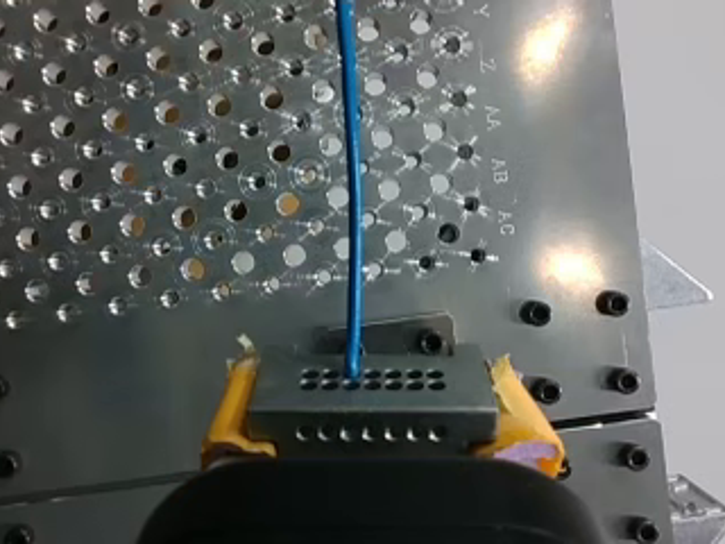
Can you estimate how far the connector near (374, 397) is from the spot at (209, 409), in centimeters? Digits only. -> 16.9
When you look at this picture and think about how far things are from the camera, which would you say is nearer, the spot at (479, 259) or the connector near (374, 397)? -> connector near (374, 397)
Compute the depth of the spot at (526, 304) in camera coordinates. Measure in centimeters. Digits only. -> 26.4
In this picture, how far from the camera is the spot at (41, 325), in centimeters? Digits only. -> 26.3
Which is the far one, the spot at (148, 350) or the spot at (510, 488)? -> spot at (148, 350)
